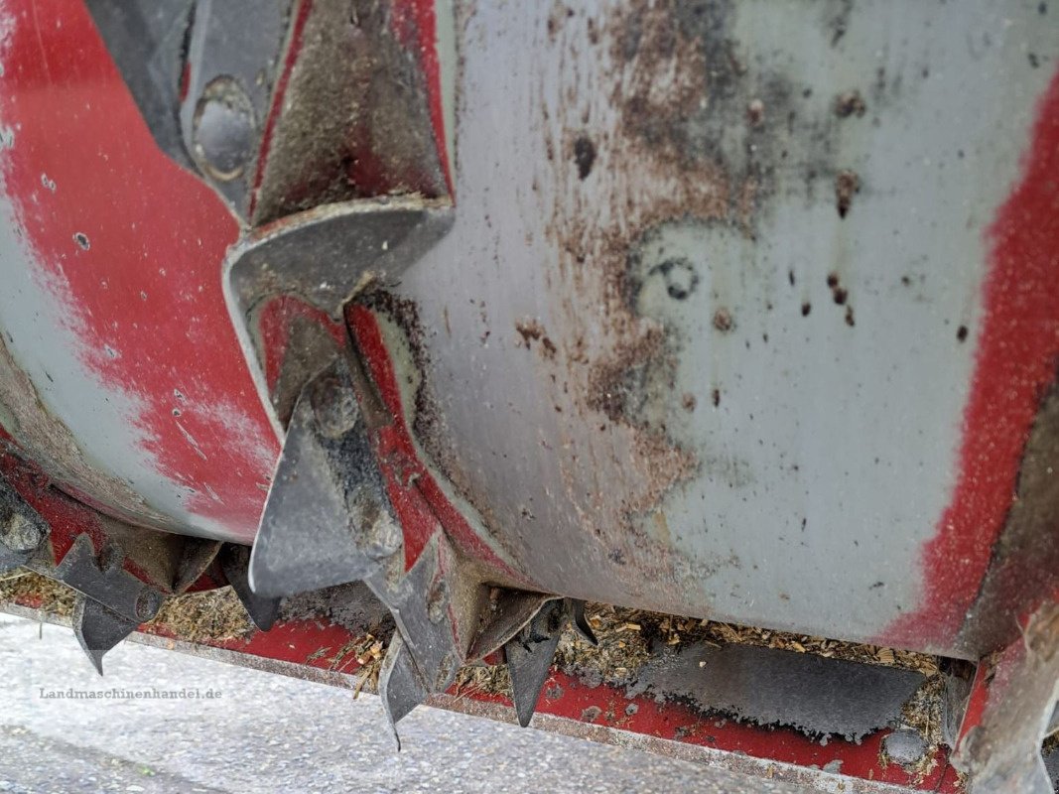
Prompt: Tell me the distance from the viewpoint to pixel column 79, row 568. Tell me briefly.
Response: Around 1075 millimetres.

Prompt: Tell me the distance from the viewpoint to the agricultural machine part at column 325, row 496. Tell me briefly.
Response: Around 819 millimetres.

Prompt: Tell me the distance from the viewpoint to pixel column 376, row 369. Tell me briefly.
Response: Around 834 millimetres.

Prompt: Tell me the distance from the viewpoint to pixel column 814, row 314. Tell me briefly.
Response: Around 741 millimetres.

